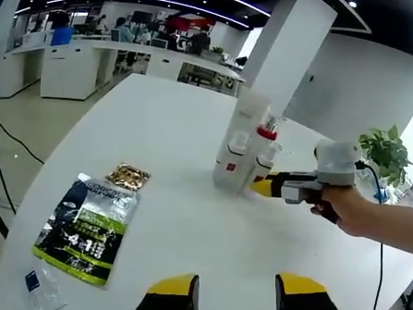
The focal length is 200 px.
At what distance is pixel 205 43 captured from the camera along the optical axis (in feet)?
12.259

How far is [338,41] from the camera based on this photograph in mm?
2559

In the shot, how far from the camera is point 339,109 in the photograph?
2457 millimetres

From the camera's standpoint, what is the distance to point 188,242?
247mm

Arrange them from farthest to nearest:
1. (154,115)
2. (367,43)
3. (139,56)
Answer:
(139,56) → (367,43) → (154,115)

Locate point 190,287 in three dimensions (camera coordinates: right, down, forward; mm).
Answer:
(-10, 66, 83)

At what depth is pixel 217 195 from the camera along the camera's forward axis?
34.8cm

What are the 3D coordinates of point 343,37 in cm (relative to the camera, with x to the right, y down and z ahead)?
(234.3, -233.8, 246.8)

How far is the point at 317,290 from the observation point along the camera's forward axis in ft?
0.220

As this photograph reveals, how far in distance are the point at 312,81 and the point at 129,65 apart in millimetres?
3664

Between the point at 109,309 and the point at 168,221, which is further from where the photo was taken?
the point at 168,221

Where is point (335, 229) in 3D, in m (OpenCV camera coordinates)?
(0.307, 0.170, 0.370)

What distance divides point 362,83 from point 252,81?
67.02 inches

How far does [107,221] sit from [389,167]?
1179mm

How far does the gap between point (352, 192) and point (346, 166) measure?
45 millimetres

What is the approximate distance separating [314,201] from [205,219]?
0.185 meters

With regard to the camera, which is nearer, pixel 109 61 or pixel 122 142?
pixel 122 142

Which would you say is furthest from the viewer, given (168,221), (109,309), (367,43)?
(367,43)

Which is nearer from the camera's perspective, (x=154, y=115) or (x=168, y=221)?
(x=168, y=221)

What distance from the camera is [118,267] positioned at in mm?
184

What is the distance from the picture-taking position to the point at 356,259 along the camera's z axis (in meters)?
0.297

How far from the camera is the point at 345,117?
234.8 centimetres

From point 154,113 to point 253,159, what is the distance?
354mm
